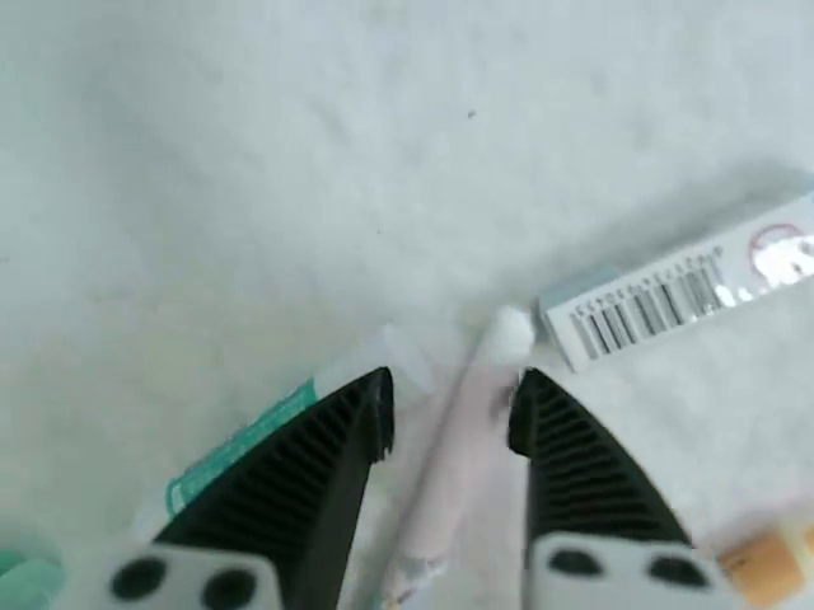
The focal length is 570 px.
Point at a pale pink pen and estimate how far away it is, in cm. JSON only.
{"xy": [445, 484], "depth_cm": 15.0}
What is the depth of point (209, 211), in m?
0.15
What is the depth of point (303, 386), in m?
0.15
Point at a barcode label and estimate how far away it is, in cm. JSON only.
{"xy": [674, 299], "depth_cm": 12.7}
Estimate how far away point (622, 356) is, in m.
0.14
